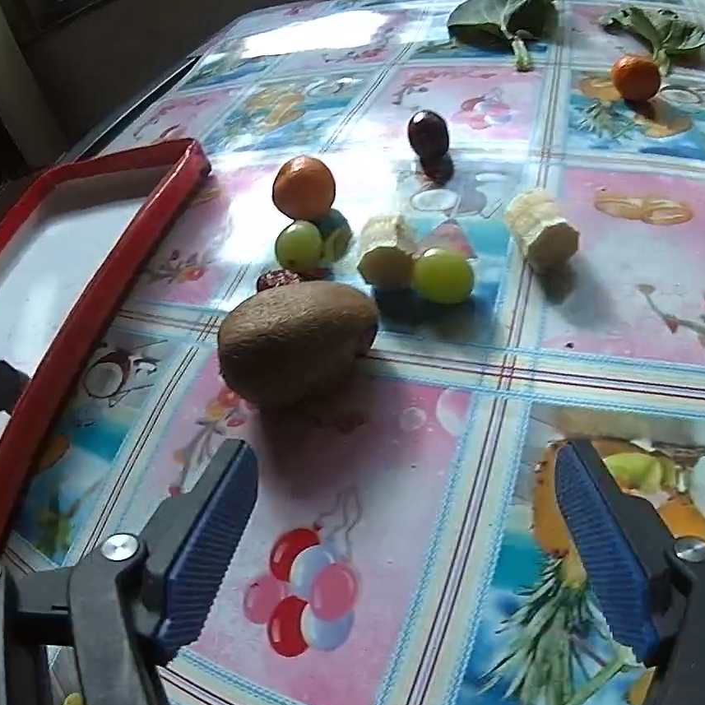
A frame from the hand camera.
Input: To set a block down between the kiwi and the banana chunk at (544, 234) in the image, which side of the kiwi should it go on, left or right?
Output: right
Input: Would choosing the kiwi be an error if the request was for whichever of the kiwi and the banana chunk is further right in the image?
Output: yes
